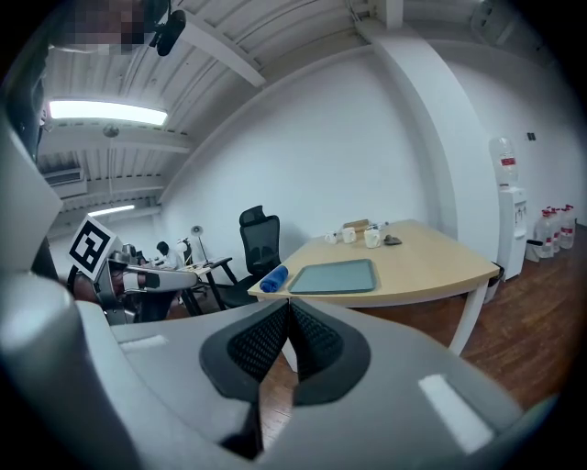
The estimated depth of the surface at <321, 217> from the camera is 4.3 ft.
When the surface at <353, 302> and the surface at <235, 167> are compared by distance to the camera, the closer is the surface at <353, 302>.
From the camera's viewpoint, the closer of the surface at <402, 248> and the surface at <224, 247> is the surface at <402, 248>.
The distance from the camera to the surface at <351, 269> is 1.8 ft.
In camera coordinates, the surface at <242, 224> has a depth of 4.4 ft.
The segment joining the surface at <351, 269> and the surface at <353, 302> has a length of 0.6 ft.
